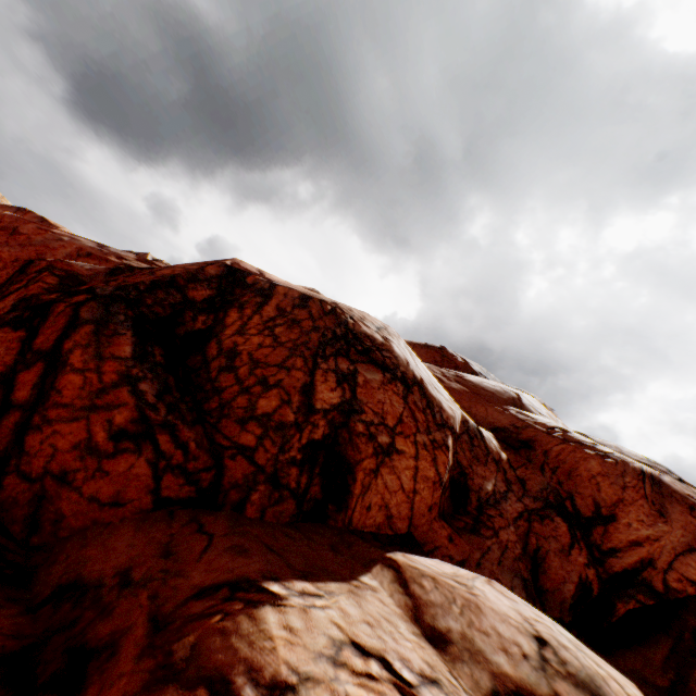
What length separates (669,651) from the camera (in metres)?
11.8

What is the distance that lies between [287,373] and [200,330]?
9.60 feet

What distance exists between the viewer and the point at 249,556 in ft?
19.0

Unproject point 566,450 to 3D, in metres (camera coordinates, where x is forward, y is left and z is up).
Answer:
(14.38, -9.01, -4.25)

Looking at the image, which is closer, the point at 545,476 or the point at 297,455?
the point at 297,455

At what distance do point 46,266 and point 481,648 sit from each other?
1333 cm

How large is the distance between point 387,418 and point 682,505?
12.9m

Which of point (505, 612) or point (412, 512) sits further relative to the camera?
point (412, 512)

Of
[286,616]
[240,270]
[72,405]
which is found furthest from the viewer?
[240,270]

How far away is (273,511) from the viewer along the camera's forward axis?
7219mm

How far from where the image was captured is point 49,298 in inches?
334

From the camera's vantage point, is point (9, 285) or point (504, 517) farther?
point (504, 517)

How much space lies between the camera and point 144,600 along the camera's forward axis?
16.2 ft

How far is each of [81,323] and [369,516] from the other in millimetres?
7977

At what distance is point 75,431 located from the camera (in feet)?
22.7

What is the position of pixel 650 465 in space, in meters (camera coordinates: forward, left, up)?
(16.33, -14.21, -5.54)

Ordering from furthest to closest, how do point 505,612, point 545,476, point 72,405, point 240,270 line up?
point 545,476 → point 240,270 → point 72,405 → point 505,612

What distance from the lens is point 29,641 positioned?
188 inches

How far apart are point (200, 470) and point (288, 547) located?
2.33 meters

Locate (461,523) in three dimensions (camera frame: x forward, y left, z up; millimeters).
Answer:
(11219, -3664, -5662)

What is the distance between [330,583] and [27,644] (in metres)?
4.23

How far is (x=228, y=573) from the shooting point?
5.41 meters

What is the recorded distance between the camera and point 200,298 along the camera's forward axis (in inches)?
381
